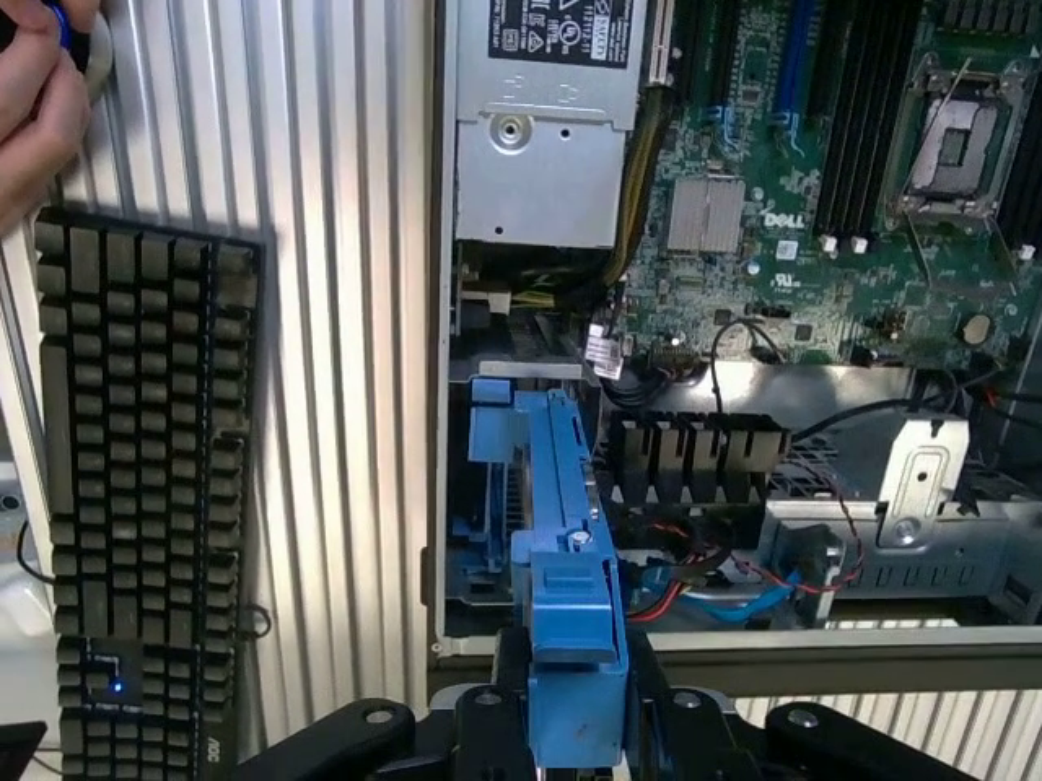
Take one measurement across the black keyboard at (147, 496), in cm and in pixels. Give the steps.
Real size ≈ 12.1 cm
Edge pixels: (49, 493), (245, 499)
Size in pixels = √((245 − 49)² + (499 − 493)²) = 196 px
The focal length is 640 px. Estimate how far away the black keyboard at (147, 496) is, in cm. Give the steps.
Depth = focal length × real size ÷ size in pixels = 640 × 12.1 ÷ 196 = 39.5 cm
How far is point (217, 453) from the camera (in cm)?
39.9
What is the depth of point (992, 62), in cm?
37.5
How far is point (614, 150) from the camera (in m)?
0.239
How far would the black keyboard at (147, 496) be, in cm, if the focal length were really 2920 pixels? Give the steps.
Depth = focal length × real size ÷ size in pixels = 2920 × 12.1 ÷ 196 = 180.3 cm
